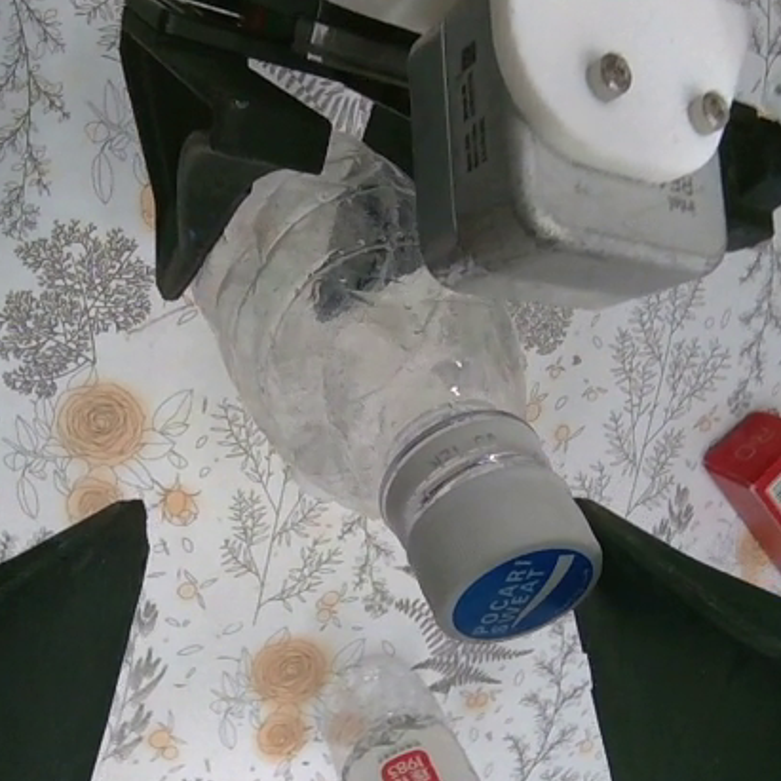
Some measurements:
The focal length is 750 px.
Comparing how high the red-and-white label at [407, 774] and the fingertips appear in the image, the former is lower.
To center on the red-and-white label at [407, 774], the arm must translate right.
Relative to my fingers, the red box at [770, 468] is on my right.
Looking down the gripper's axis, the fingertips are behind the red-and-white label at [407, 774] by 13 mm.
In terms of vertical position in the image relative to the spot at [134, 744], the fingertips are further up.
